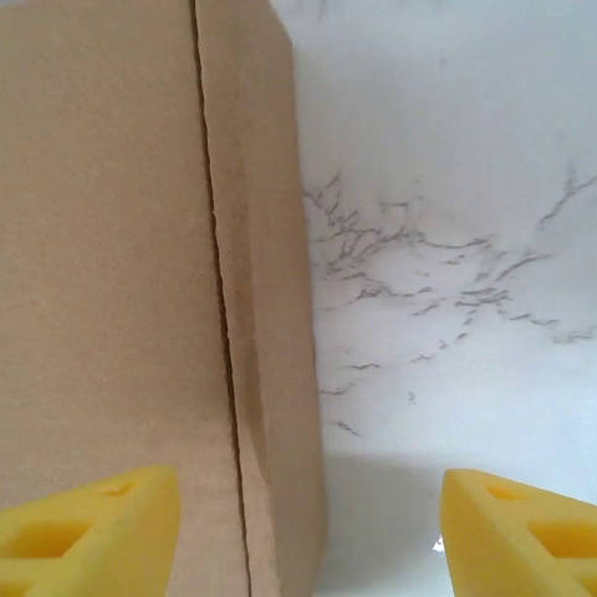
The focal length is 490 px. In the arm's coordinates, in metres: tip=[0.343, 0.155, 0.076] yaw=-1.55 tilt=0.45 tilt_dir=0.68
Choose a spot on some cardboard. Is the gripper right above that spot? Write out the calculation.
Cardboard: at (110, 286)
Where the gripper would land: (369, 402)
Offset right in the picture ~ -0.054 m
Offset up in the picture ~ 0.038 m
Picture right, in the arm's axes = (cos(yaw), sin(yaw)) = (cos(-1.55), sin(-1.55)) = (0.021, -1.000)
Picture up, in the arm's axes = (-sin(yaw), cos(yaw)) = (1.000, 0.021)
Move = offset right * picture right + offset up * picture up = -0.054 * (0.021, -1.000) + 0.038 * (1.000, 0.021) = (0.037, 0.055) m
Goal = tip + move = (0.343, 0.155) + (0.037, 0.055) = (0.380, 0.210) m
Length of the move = sqrt(0.037**2 + 0.055**2) = 0.066 m
Lined up (within 0.02 m)? 0.066 >= 0.02, so no
